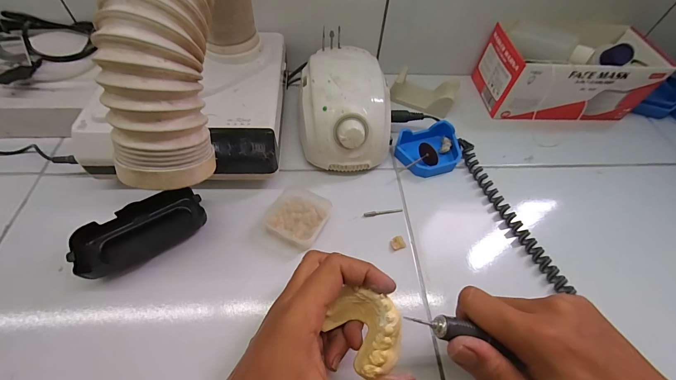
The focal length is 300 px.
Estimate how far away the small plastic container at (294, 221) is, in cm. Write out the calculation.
Endpoints: (311, 191), (283, 238)
True span ~ 5.7 cm
Apparent span = sqrt((311 - 283)**2 + (238 - 191)**2) = 55 px
Distance = focal length * true span / apparent span = 300 * 5.7 / 55 = 31.1 cm
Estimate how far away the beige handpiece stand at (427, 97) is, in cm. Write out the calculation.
Endpoints: (394, 82), (454, 101)
True span ~ 9.0 cm
Apparent span = sqrt((454 - 394)**2 + (101 - 82)**2) = 63 px
Distance = focal length * true span / apparent span = 300 * 9.0 / 63 = 42.9 cm
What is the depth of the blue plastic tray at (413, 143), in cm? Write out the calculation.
Endpoints: (394, 156), (458, 142)
True span ~ 8.1 cm
Apparent span = sqrt((458 - 394)**2 + (156 - 142)**2) = 66 px
Distance = focal length * true span / apparent span = 300 * 8.1 / 66 = 36.8 cm
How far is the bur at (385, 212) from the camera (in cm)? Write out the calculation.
Endpoints: (362, 215), (402, 209)
True span ~ 4.4 cm
Apparent span = sqrt((402 - 362)**2 + (215 - 209)**2) = 40 px
Distance = focal length * true span / apparent span = 300 * 4.4 / 40 = 33.0 cm
